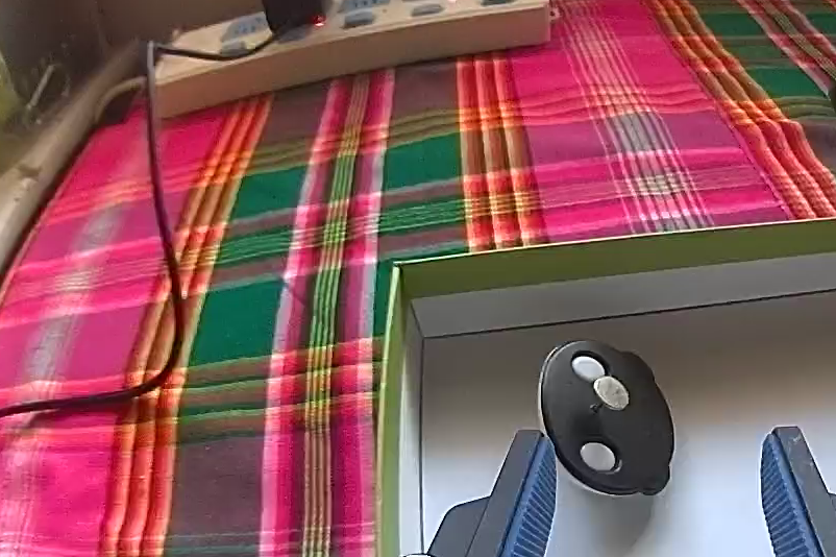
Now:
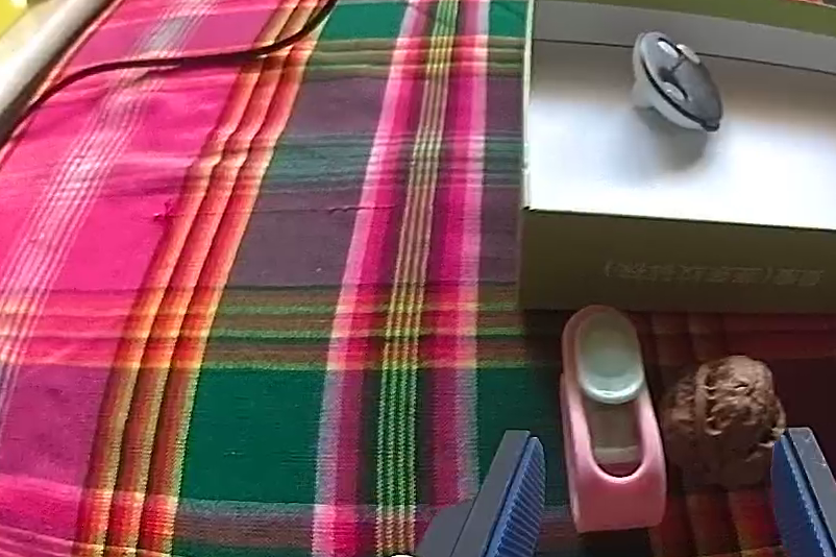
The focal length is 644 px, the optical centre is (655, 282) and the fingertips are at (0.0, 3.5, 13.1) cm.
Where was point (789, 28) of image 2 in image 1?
[758, 259]
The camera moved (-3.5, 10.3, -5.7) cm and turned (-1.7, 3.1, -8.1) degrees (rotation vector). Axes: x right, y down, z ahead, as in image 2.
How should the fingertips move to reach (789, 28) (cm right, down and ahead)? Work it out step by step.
In image 1: (758, 259)
Lens distortion: too large to triangulate
Estimated depth ≈ 26.5 cm
Right of the camera ≈ 5.9 cm
Down from the camera ≈ -11.2 cm
Offset = (right, down, depth) - fingertips = (5.9, -11.2, 26.5) - (0.0, 3.5, 13.1) = (5.9, -14.7, 13.4) cm
Between the fingers? no
